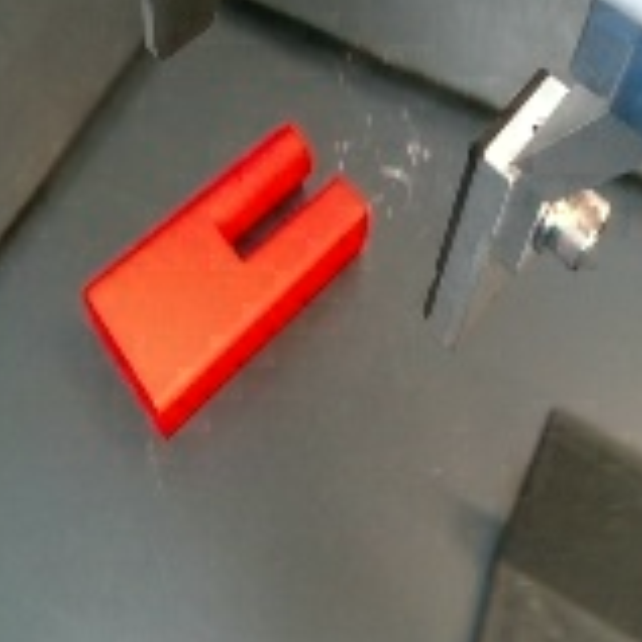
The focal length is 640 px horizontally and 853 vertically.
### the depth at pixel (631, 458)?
196 mm

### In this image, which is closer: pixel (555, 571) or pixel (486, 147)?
pixel (486, 147)

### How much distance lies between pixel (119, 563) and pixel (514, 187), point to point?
156 mm

